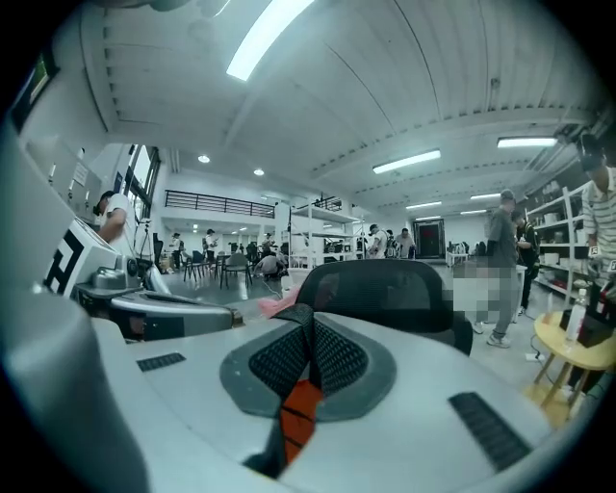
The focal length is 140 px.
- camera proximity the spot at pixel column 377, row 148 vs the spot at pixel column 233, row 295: the spot at pixel column 377, row 148
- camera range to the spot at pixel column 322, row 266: 0.35 m
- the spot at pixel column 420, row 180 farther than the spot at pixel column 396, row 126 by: 1.47 m
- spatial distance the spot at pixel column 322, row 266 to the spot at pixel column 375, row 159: 3.08 m
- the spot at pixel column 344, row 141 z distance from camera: 2.13 m
